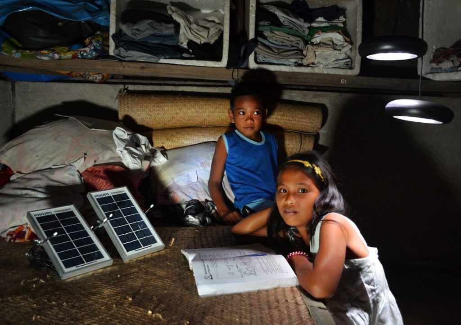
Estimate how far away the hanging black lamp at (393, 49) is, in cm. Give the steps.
Edge pixels: (358, 47), (428, 47)
Actual size: about 32.2 cm
Size in pixels = 428 - 358 = 70 px
Focal length: about 360 px
Depth = focal length * actual size / size in pixels = 360 * 32.2 / 70 = 165.6 cm
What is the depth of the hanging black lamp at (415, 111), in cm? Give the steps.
Edge pixels: (385, 106), (453, 116)
Actual size: about 31.8 cm
Size in pixels = sqrt((453 - 385)^2 + (116 - 106)^2) = 69 px
Depth = focal length * actual size / size in pixels = 360 * 31.8 / 69 = 165.9 cm
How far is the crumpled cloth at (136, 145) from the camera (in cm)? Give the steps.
Edge pixels: (114, 128), (163, 163)
Actual size: about 38.5 cm
Size in pixels = sqrt((163 - 114)^2 + (163 - 128)^2) = 60 px
Depth = focal length * actual size / size in pixels = 360 * 38.5 / 60 = 231.0 cm
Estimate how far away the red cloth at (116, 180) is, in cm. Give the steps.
Edge pixels: (83, 179), (143, 198)
Actual size: about 37.9 cm
Size in pixels = sqrt((143 - 83)^2 + (198 - 179)^2) = 63 px
Depth = focal length * actual size / size in pixels = 360 * 37.9 / 63 = 216.6 cm
